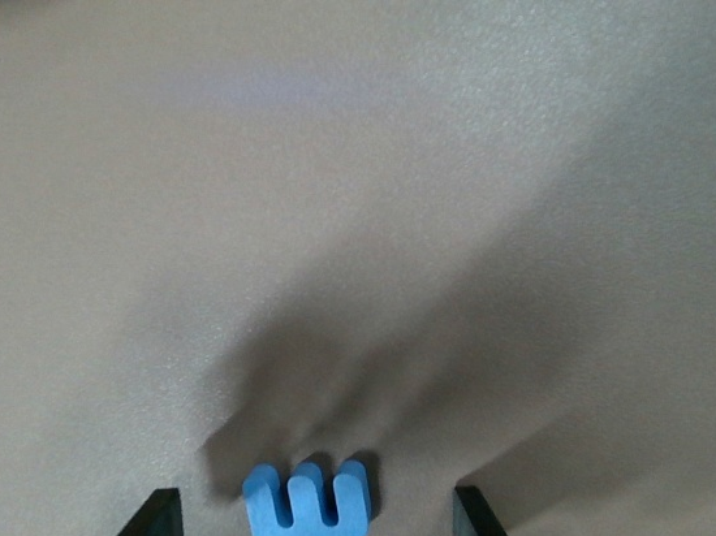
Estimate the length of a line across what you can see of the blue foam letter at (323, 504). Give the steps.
True span ≈ 3.7 cm
Opposite edges: (247, 507), (372, 503)
Apparent span = √((372 - 247)² + (507 - 503)²) = 125 px
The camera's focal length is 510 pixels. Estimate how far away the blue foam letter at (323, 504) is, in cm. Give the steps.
Distance = focal length · true span / apparent span = 510 · 3.7 / 125 = 15.1 cm
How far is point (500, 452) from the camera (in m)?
0.139
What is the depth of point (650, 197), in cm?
11.9
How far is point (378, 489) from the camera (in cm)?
14.9
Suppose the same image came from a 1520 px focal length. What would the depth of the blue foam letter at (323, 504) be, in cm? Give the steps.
Distance = focal length · true span / apparent span = 1520 · 3.7 / 125 = 45.0 cm
